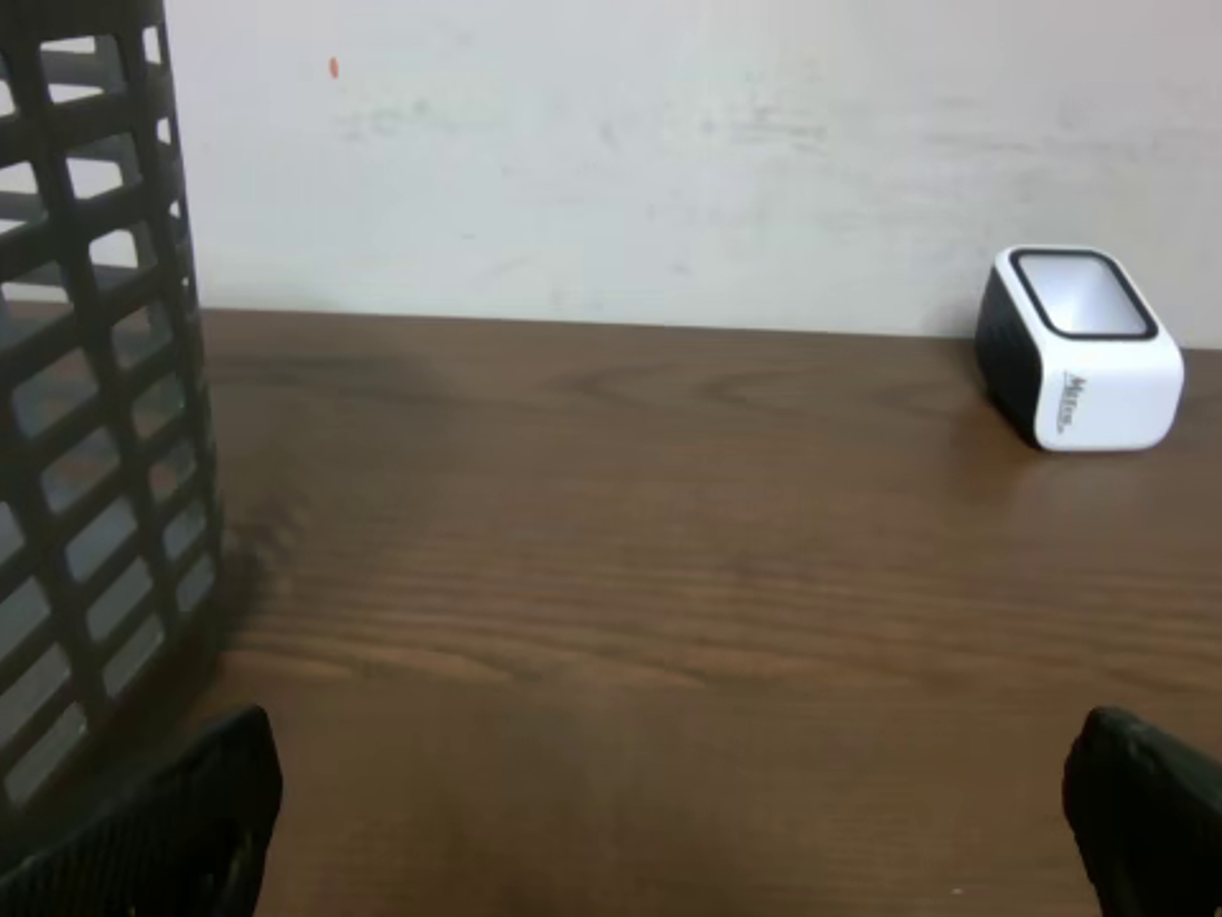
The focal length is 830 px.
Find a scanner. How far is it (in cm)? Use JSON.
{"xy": [1080, 345], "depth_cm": 45.2}
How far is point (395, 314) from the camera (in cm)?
58.5
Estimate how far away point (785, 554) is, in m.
0.392
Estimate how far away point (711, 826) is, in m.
0.271
